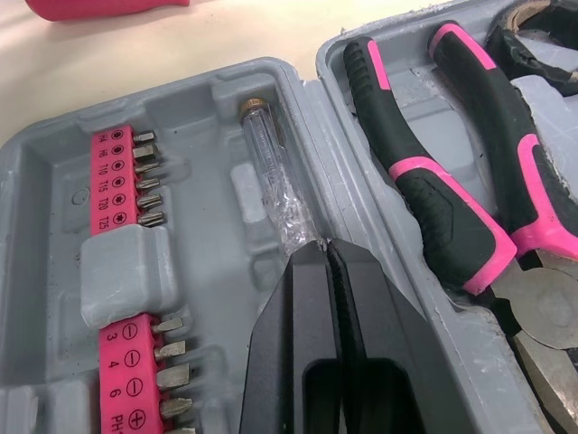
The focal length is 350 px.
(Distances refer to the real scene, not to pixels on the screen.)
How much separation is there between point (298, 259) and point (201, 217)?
56 millimetres

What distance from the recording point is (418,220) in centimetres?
10.9

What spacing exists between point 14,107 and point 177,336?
16.2cm

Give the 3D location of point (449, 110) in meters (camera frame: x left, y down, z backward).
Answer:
(-0.060, -0.040, -0.134)

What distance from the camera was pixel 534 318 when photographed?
94 mm

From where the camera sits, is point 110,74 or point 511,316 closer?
point 511,316

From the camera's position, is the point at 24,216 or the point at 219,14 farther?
the point at 219,14

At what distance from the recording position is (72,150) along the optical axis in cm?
14.9

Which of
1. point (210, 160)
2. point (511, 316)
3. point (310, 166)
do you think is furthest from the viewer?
point (210, 160)

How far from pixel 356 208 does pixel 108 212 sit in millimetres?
85

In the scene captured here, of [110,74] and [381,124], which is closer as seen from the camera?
[381,124]

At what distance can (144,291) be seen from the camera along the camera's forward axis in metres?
0.107

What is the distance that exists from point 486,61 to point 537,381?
0.347 feet

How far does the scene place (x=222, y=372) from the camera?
0.334 ft

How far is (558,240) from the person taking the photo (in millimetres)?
98

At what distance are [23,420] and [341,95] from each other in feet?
0.468

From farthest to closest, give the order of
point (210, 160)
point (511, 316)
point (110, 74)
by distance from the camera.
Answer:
point (110, 74)
point (210, 160)
point (511, 316)

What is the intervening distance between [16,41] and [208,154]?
167 millimetres

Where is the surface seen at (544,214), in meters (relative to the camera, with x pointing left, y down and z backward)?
(-0.072, -0.001, -0.101)

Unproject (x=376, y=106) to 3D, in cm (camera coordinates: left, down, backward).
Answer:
(-3.0, -3.9, -12.4)

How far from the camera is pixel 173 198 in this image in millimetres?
135

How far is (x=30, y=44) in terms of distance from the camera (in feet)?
0.681

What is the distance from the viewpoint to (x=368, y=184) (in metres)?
0.116
